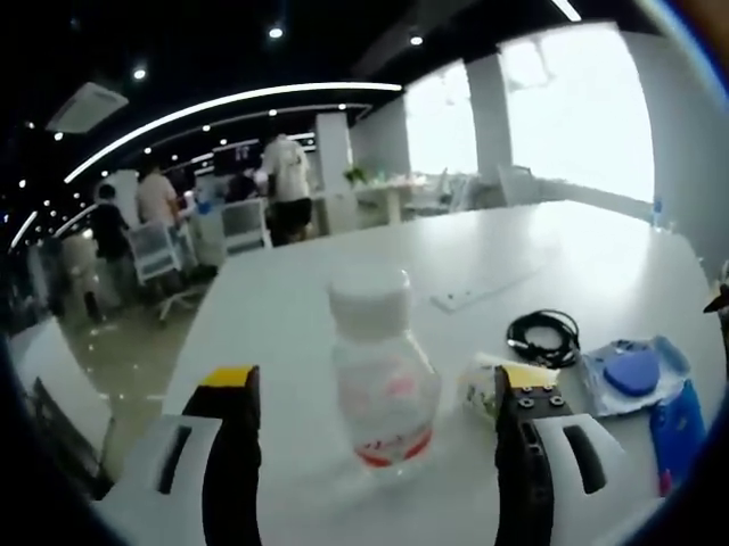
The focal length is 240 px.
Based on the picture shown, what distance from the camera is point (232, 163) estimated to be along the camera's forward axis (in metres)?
2.307

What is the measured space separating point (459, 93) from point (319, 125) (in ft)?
10.953

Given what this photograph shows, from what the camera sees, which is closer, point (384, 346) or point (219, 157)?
point (384, 346)

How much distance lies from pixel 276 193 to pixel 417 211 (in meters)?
1.541

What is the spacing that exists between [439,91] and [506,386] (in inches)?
164.98

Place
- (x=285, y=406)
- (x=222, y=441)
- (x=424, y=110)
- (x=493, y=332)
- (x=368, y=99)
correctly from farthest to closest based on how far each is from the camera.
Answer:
(x=368, y=99), (x=424, y=110), (x=493, y=332), (x=285, y=406), (x=222, y=441)

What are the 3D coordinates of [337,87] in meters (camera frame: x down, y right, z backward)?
(-2.975, -0.613, -3.172)

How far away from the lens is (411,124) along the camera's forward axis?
3.852 meters

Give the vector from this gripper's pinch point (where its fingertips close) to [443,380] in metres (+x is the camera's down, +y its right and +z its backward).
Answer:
(0.073, 0.077, -0.110)

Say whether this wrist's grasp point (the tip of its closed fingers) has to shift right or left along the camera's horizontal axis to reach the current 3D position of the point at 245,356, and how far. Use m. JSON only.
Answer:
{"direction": "left", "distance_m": 0.180}

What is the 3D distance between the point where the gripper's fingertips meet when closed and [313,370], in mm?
177

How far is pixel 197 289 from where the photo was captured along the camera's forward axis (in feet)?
7.714

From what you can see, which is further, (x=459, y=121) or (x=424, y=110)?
(x=424, y=110)

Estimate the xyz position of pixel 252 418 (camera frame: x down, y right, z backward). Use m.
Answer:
(0.059, -0.047, -0.071)

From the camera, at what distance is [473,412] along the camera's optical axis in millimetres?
188

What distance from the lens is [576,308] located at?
29.6 cm

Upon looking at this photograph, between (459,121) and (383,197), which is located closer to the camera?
(459,121)

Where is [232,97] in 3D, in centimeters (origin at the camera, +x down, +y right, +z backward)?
(-263.1, -220.4, -258.1)

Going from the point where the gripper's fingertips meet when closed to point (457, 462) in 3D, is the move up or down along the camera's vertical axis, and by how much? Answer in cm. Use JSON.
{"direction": "down", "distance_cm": 11.1}

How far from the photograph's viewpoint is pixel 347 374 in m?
0.090

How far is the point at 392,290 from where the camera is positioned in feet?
0.267

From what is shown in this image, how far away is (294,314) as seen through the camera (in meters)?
0.390

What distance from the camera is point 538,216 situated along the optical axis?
0.927 metres

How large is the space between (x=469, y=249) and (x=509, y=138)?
2551mm

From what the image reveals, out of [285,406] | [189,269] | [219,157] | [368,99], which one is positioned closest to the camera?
[285,406]

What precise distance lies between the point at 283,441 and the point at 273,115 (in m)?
5.690

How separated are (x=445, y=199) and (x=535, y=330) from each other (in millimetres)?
2242
